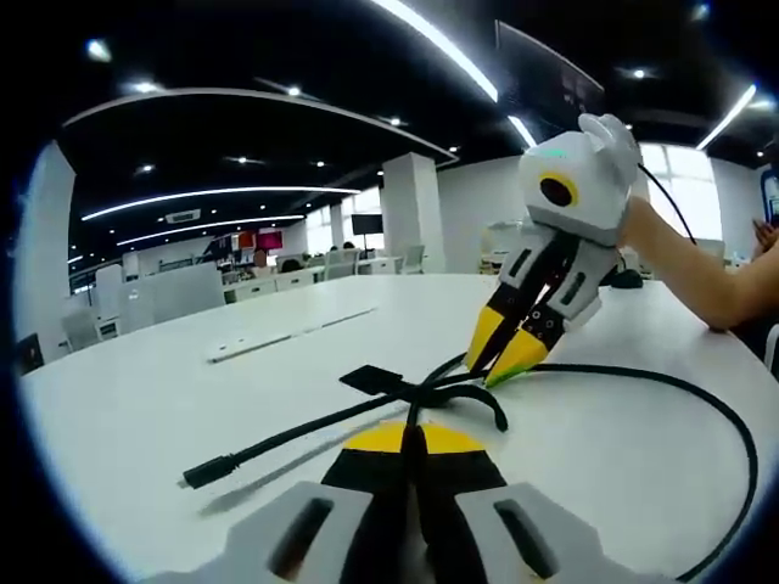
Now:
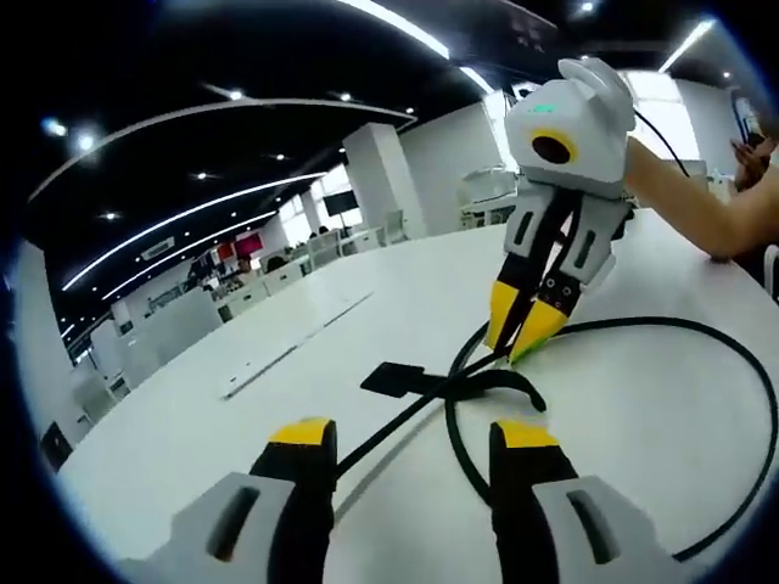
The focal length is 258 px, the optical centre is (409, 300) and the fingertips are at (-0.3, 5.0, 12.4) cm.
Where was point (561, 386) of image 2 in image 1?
[530, 415]
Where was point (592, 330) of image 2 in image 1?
[573, 372]
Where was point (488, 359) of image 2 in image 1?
[463, 377]
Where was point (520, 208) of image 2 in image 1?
[520, 245]
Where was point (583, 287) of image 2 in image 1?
[567, 323]
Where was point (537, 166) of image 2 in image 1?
[542, 206]
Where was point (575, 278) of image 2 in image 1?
[560, 313]
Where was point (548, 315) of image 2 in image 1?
[529, 345]
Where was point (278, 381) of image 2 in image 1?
[265, 360]
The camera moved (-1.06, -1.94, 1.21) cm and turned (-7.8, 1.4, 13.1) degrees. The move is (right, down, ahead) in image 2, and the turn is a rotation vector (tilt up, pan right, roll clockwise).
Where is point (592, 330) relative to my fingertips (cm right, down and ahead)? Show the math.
Same point in image 1: (573, 372)
Lens distortion: noticeable, but triangulation still works here
With the camera's turn undone = (573, 372) rotated by (7.8, -1.4, -13.1) degrees = (569, 298)
Disparity in y = 298 − 330 = -32 px
Pixels from centre = 298 − 300 = -2 px
Depth = (focal length × move down − pixels from centre × move ahead) / disparity = (258 × (-1.94) − (-2) × 1.21) / (-32) = (-500.52 − (-2.42)) / (-32) = -498.1 / (-32) = 15.6 cm
Right of the camera ≈ 13.6 cm
Down from the camera ≈ 2.2 cm
From the fingertips = (right, down, depth) − fingertips = (13.6, 2.2, 15.6) − (-0.3, 5.0, 12.4) = (13.9, -2.8, 3.2) cm
Between the fingers? no
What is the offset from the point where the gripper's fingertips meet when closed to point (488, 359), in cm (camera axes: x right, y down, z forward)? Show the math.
Same point in image 1: (463, 377)
Lens distortion: small
With the camera's turn undone = (463, 377) rotated by (7.8, -1.4, -13.1) degrees = (467, 327)
Disparity in y = 327 − 359 = -32 px
Pixels from centre = 327 − 300 = 27 px
Depth = (focal length × move down − pixels from centre × move ahead) / disparity = (258 × (-1.94) − 27 × 1.21) / (-32) = (-500.52 − 32.67) / (-32) = -533.19 / (-32) = 16.7 cm
Right of the camera ≈ 5.4 cm
Down from the camera ≈ 4.0 cm
From the fingertips = (right, down, depth) − fingertips = (5.4, 4.0, 16.7) − (-0.3, 5.0, 12.4) = (5.7, -1.0, 4.3) cm
Between the fingers? no
